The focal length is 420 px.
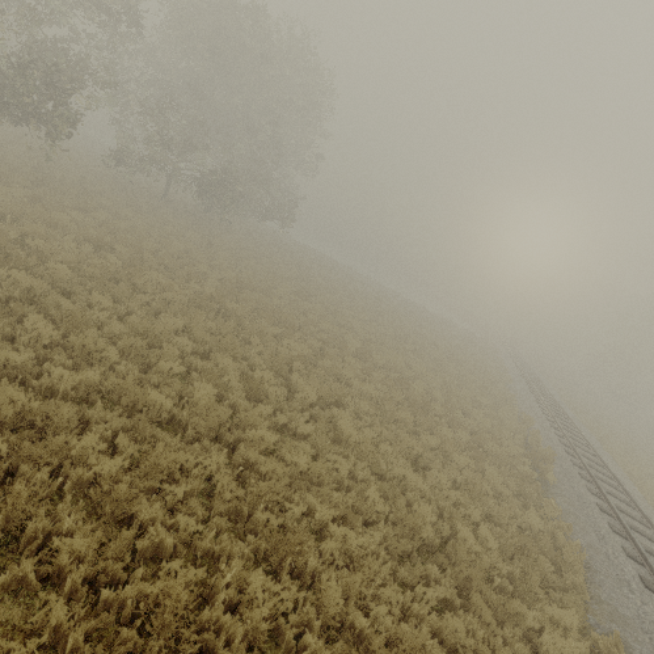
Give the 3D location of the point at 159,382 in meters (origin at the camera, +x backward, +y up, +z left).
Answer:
(-9.24, -1.16, 3.64)

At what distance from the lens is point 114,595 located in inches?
194

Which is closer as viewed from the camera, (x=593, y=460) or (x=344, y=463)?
(x=344, y=463)

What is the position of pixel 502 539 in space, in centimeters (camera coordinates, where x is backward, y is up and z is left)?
(-995, -480, -401)

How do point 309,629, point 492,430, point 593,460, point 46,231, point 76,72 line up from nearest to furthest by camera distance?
point 309,629
point 46,231
point 492,430
point 593,460
point 76,72

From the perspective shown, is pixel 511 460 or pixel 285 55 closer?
pixel 511 460

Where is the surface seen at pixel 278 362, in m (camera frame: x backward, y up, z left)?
(-12.50, -1.00, 1.43)

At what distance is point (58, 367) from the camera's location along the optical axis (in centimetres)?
748

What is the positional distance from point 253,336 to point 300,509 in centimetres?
732

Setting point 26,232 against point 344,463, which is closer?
point 344,463

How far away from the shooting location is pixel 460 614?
725 centimetres

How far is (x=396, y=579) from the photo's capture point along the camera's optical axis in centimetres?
746

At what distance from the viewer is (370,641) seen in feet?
19.7

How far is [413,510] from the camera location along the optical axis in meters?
8.88

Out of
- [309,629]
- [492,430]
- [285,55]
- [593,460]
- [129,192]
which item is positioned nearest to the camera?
[309,629]

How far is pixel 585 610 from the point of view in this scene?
29.5ft

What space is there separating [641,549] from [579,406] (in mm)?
25407

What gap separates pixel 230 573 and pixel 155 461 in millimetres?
2029

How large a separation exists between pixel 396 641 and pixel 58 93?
2199 centimetres

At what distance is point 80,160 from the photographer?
3032 centimetres

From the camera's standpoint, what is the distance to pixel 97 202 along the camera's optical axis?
65.7 ft

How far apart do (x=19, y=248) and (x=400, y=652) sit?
13371mm

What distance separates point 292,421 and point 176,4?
27.0 meters
